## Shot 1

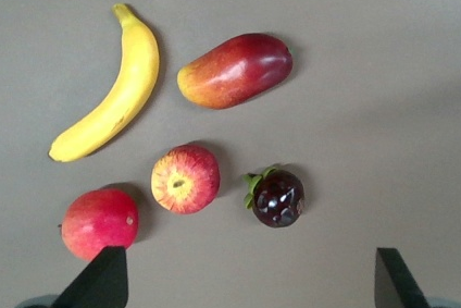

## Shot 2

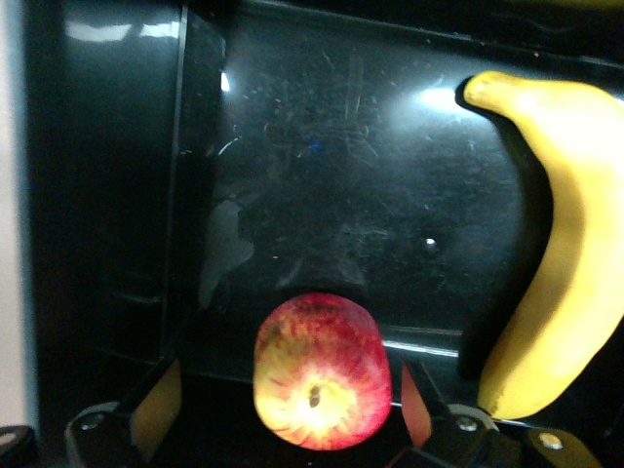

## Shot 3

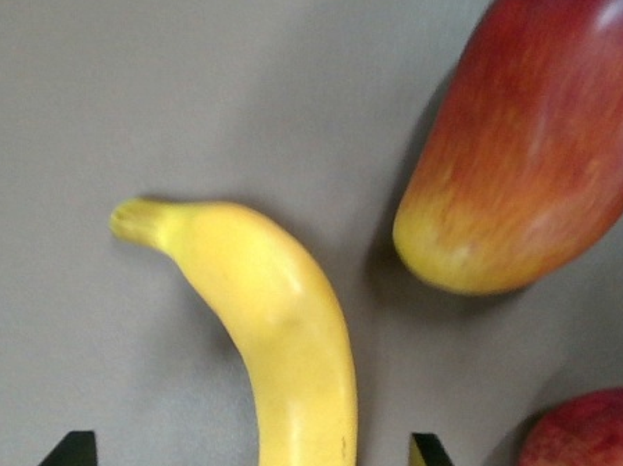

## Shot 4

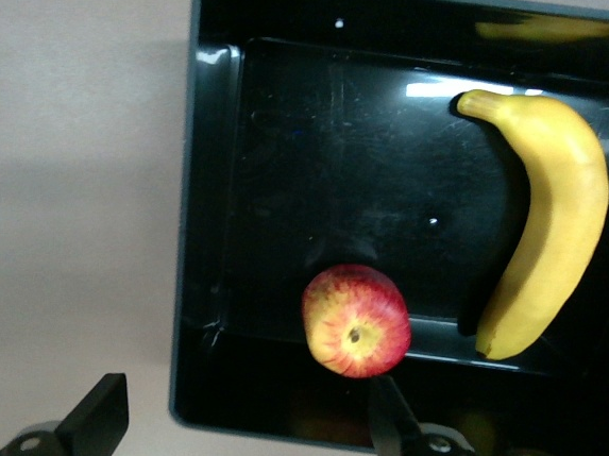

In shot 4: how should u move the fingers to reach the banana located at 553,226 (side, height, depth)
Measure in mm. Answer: 188mm to the right, 63mm up and 102mm forward in the hand's frame.
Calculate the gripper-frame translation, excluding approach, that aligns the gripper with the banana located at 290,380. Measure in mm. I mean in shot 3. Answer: Shift 11mm to the right and 21mm up.
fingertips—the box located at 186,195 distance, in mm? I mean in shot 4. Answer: My estimate: 99mm.
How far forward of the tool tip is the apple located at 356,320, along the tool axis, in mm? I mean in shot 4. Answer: The apple located at 356,320 is 92mm ahead.
